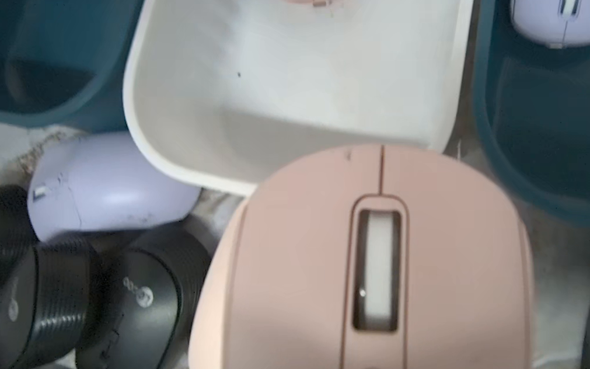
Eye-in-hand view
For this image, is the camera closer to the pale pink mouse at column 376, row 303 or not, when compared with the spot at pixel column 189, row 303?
Yes

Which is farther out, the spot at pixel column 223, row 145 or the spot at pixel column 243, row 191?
spot at pixel column 223, row 145

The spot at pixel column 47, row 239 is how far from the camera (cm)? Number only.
26.9

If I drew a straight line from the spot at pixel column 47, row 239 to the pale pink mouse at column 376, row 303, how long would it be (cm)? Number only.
25.6

